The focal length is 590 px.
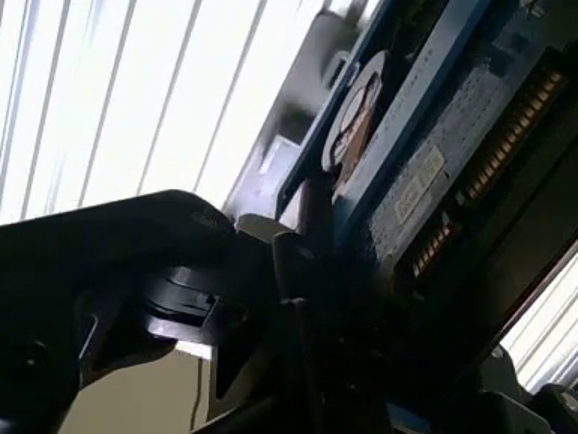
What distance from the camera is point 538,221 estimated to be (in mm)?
89

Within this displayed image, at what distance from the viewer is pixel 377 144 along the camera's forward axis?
0.426 ft

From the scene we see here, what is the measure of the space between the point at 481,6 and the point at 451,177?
35mm

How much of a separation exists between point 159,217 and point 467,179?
2.04 inches

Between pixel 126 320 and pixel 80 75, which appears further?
pixel 80 75

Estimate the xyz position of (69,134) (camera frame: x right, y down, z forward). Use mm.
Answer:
(-162, -60, 467)

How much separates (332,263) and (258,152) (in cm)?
34.0

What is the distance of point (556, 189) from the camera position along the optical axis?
0.286 feet

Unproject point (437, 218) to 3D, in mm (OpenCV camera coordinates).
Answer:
(26, 0, 101)

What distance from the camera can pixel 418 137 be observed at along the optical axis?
0.118m

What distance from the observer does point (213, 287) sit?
4.07 inches

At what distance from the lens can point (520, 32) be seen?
97mm

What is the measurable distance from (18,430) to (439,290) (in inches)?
2.55

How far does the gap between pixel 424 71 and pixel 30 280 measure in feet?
0.275

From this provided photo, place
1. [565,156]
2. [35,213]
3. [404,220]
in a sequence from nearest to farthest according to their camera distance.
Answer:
[565,156], [404,220], [35,213]

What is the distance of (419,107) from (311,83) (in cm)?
31.9

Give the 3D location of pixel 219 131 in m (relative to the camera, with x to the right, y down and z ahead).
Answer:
(-0.050, -0.063, 0.456)

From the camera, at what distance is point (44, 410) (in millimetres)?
64

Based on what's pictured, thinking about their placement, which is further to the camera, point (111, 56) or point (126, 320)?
point (111, 56)

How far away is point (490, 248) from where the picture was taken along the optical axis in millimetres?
92

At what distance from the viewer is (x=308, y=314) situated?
0.094m

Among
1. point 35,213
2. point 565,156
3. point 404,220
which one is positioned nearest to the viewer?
point 565,156
